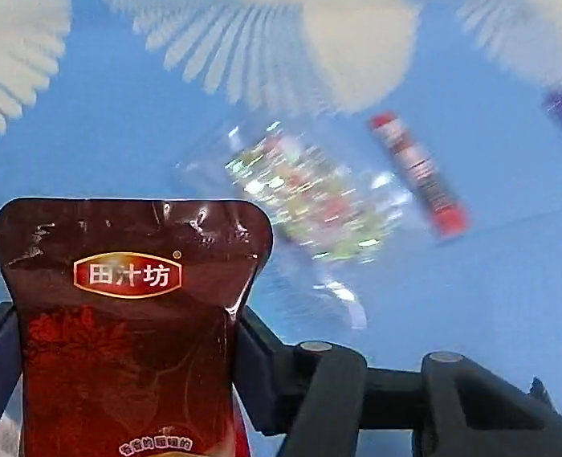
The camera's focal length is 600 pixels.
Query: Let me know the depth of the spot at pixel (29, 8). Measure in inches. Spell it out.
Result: Fifteen inches.
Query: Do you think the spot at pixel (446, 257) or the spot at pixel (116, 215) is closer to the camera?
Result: The spot at pixel (116, 215).
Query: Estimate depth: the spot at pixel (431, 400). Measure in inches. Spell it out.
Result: Three inches.
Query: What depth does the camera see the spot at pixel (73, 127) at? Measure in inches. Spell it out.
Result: Fourteen inches.
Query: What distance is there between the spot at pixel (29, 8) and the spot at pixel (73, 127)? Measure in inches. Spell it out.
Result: Four inches.
